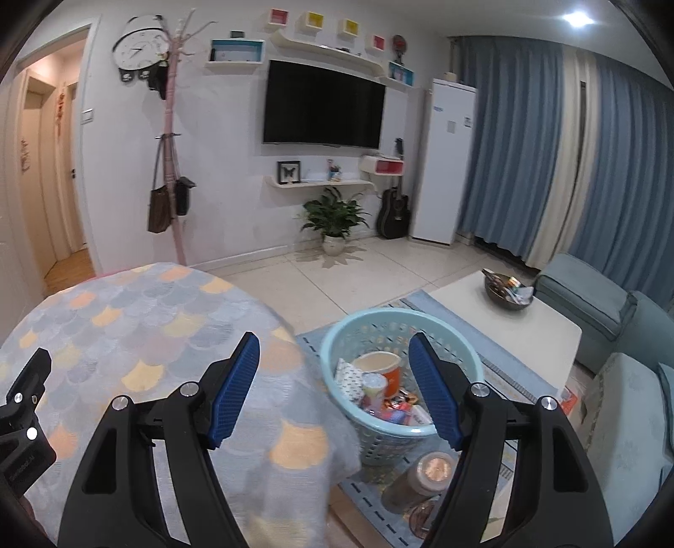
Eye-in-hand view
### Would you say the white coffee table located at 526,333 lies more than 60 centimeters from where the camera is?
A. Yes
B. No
A. Yes

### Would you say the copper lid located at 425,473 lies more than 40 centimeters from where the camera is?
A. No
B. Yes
A. No

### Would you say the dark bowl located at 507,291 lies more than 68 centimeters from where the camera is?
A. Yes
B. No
A. Yes

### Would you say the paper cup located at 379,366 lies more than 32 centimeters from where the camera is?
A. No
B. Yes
B. Yes

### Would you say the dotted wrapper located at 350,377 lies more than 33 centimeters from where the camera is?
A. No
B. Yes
B. Yes

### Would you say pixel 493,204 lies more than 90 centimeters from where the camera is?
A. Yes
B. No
A. Yes

